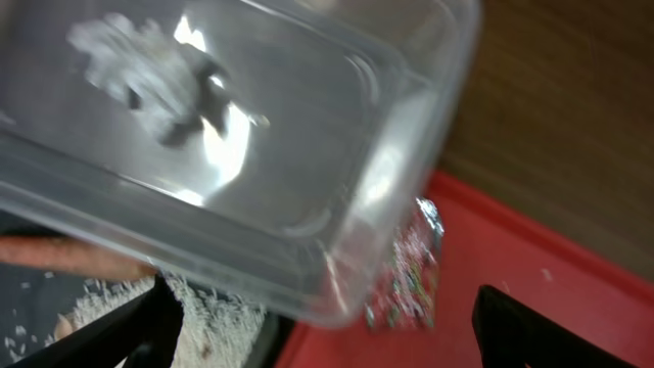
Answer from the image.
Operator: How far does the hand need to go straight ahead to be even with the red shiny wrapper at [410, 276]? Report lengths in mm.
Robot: 134
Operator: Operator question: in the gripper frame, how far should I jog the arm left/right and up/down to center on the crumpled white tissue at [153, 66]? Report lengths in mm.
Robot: 133 left; 42 up
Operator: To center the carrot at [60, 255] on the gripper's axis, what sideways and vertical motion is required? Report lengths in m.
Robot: 0.184 left; 0.071 down
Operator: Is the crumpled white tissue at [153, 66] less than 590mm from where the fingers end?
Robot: Yes.
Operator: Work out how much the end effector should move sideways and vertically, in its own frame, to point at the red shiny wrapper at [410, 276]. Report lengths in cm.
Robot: 6.6 right; 11.0 down
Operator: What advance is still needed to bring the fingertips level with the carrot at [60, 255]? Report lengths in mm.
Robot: 110
